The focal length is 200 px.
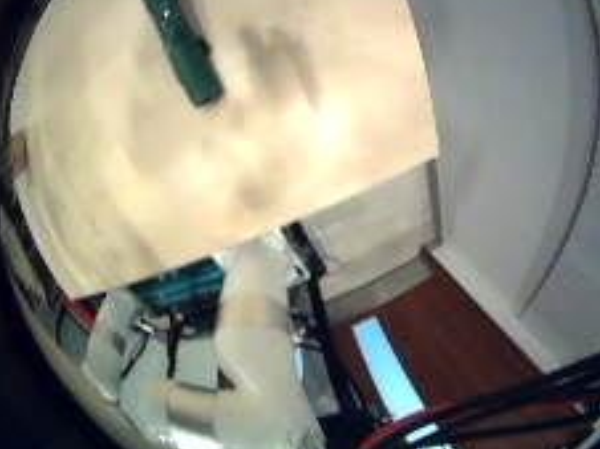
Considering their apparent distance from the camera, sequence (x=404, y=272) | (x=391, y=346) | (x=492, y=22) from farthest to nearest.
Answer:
(x=404, y=272) > (x=391, y=346) > (x=492, y=22)

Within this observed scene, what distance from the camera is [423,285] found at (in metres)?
1.44

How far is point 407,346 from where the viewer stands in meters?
1.20

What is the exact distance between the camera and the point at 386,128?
0.755ft

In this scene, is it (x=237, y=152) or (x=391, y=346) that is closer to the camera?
(x=237, y=152)

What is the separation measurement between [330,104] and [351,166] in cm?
8.9

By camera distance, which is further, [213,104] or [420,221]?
[420,221]

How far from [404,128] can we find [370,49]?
0.402 ft

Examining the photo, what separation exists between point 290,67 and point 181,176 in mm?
194

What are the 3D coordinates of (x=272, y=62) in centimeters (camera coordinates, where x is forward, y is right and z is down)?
(17.9, -4.2, -17.5)

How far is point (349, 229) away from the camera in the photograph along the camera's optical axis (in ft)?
4.34

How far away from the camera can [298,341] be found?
2.066 feet

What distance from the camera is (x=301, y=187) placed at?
10.62 inches

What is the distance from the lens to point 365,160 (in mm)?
256

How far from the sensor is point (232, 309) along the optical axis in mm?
242

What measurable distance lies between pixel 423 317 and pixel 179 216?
63.05 inches

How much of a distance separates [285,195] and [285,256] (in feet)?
0.54

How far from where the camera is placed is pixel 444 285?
1302 mm

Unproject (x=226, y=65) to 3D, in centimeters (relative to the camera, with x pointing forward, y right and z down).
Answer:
(17.8, -9.5, -16.8)

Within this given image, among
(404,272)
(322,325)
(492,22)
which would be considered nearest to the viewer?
(492,22)

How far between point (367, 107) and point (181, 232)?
32.0 centimetres

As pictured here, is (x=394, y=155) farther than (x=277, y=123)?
Yes

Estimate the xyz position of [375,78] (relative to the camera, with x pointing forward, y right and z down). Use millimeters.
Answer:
(191, 88, -180)
